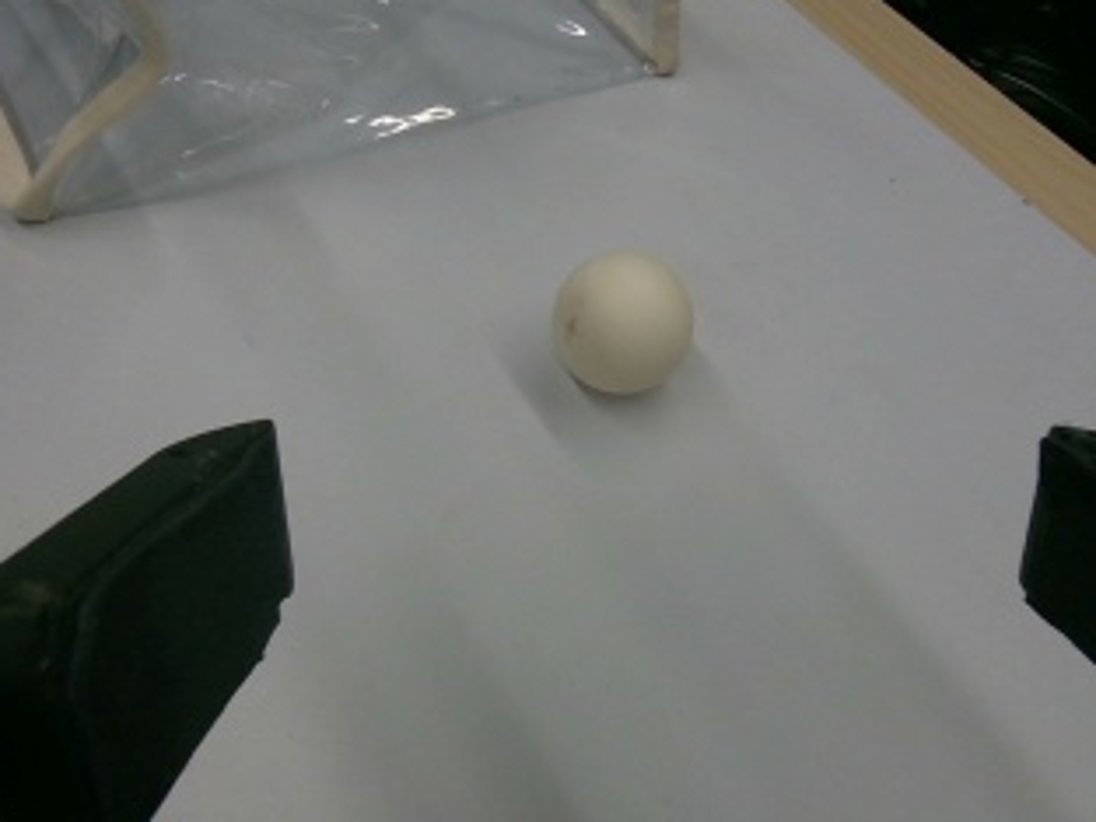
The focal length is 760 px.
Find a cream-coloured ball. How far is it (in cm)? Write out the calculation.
Location: (625, 309)
Endpoints: (623, 253), (623, 393)
Apparent span = 393 − 253 = 140 px
Physical span ≈ 3.8 cm
Depth = focal length × physical span ÷ apparent span = 760 × 3.8 ÷ 140 = 20.6 cm
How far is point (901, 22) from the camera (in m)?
0.423
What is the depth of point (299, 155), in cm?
25.9
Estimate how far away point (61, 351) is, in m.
0.203
